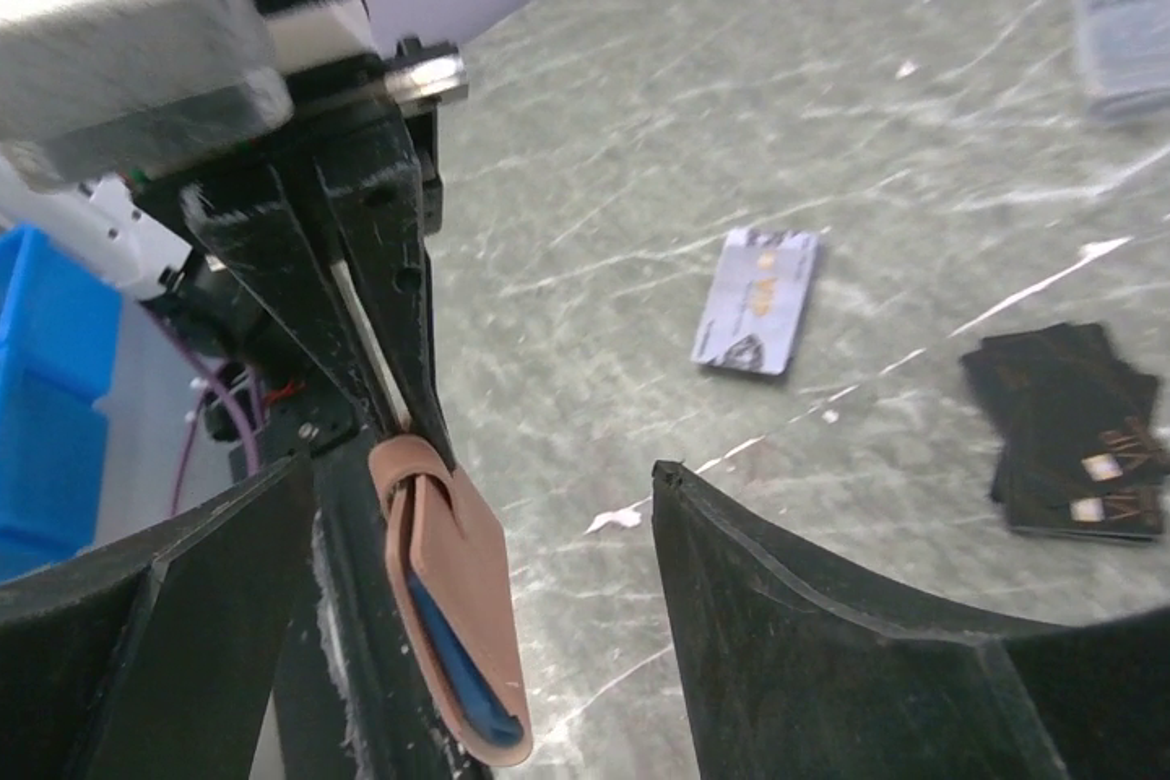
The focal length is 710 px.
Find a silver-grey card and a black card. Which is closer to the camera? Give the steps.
Silver-grey card: at (758, 299), depth ≈ 42.6 cm
Black card: at (1078, 429), depth ≈ 33.0 cm
Compare the depths: 33.0 < 42.6
Answer: black card
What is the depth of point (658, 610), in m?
0.383
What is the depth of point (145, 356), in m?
0.671
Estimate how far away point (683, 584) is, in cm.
12.3
